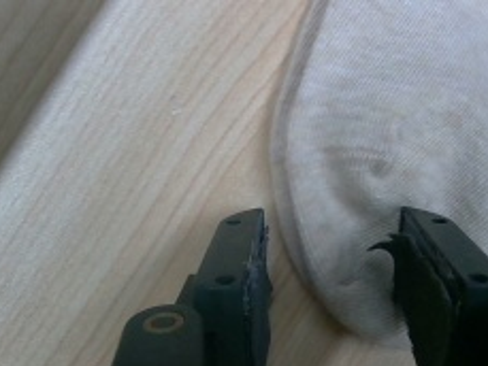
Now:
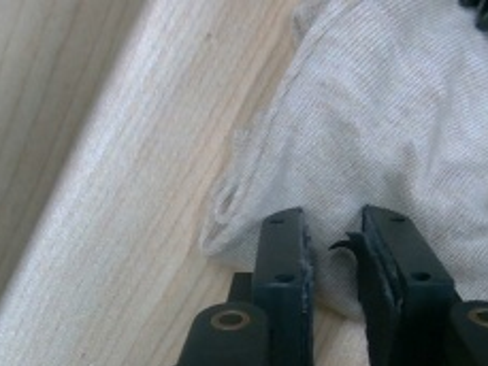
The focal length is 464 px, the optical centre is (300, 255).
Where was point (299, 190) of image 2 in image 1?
moved
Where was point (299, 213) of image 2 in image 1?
moved
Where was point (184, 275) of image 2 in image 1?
[285, 34]
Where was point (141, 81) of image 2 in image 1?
out of view
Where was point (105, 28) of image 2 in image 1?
out of view
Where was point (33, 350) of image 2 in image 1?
[122, 80]
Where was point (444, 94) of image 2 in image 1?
out of view
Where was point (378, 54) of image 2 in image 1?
out of view
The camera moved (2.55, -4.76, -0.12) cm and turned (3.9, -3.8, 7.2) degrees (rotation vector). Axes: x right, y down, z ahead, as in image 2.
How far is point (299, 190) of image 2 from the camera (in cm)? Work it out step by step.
In image 1: it moved, so can't triangulate
Depth by eye ≈ 8.9 cm
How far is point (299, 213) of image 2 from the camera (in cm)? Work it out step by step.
In image 1: it moved, so can't triangulate
Depth by eye ≈ 8.9 cm
